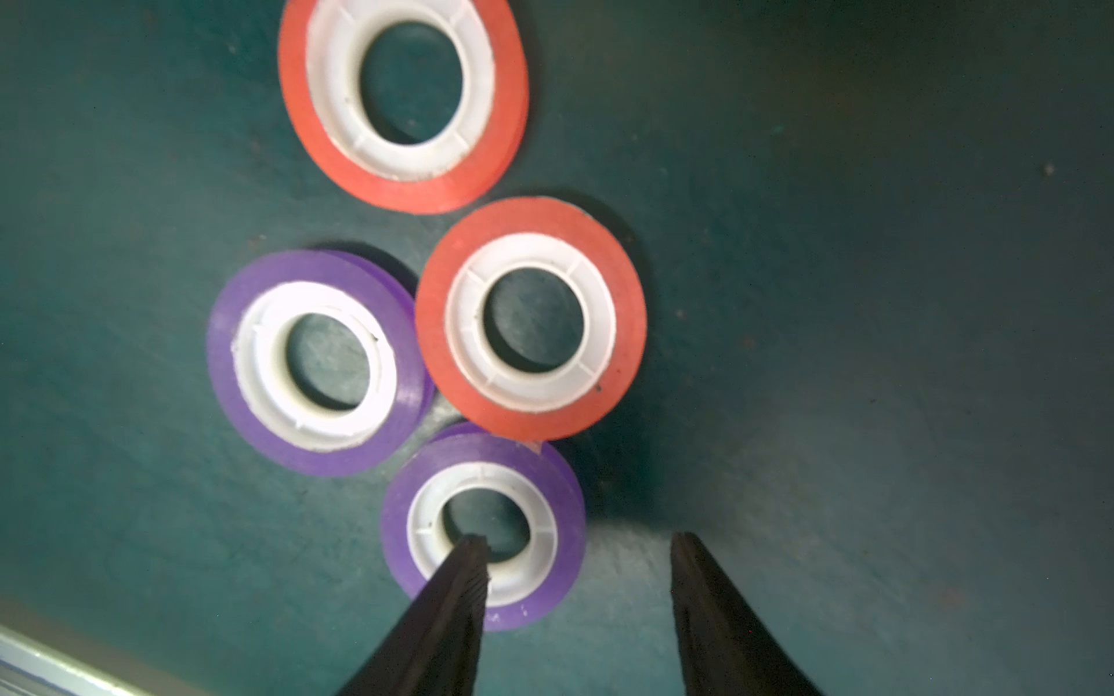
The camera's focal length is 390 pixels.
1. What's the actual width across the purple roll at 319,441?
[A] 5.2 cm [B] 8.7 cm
A
